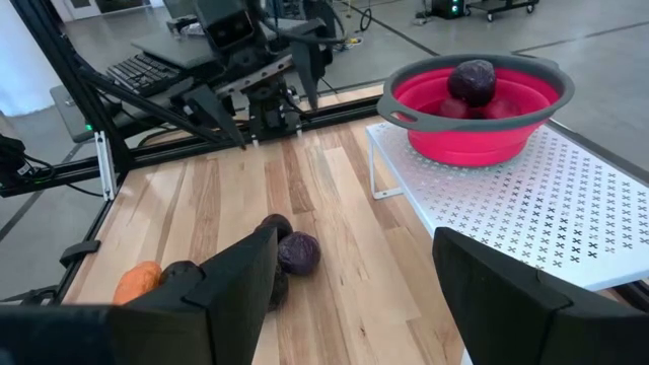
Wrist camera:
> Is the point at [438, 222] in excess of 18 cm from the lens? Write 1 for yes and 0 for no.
1
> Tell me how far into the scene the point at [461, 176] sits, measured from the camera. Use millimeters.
approximately 379 mm
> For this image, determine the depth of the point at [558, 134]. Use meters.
approximately 0.419 m
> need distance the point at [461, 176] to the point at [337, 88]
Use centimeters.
approximately 289.1 cm
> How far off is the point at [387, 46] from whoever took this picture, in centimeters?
approximately 396.5 cm
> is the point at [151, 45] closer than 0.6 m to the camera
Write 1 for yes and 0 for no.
0
